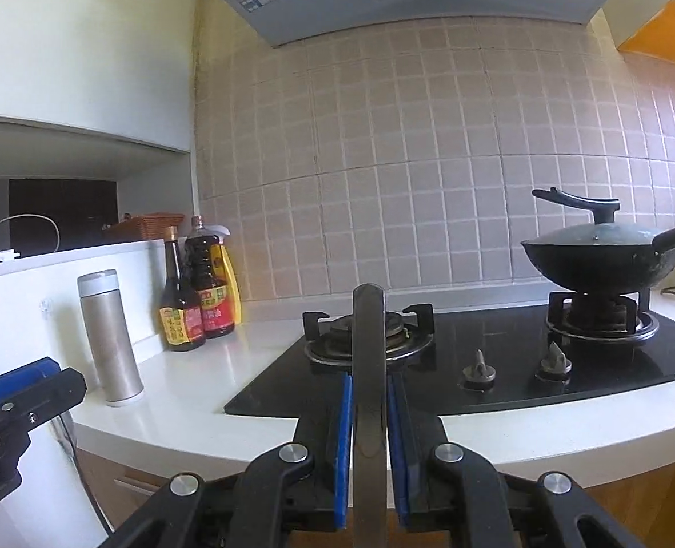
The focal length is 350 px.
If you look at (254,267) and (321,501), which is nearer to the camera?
(321,501)

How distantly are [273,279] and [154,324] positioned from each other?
0.330 m

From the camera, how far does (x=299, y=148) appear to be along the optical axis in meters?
0.853

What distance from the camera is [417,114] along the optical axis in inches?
30.46

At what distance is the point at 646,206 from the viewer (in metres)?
0.643

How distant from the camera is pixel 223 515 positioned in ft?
0.196

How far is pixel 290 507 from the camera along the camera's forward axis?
2.44 inches

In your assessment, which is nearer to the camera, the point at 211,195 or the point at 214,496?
the point at 214,496

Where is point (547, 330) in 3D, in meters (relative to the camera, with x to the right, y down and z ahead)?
(0.354, 0.091, 0.515)

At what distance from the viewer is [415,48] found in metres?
0.749

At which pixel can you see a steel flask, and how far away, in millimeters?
[108,338], 434 millimeters

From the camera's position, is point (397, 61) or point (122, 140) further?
point (397, 61)

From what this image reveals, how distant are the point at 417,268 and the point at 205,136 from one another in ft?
2.279

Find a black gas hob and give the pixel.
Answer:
[486, 364]

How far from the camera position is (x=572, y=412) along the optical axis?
0.897 ft

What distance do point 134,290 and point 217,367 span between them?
11.17 inches

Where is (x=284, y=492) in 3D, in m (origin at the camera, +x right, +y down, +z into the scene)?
(-0.012, 0.046, 0.064)

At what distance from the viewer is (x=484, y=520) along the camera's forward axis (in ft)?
0.160

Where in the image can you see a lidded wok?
(600, 261)

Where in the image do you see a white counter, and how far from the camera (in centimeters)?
[571,421], 25.9 centimeters

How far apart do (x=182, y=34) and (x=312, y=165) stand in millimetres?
625
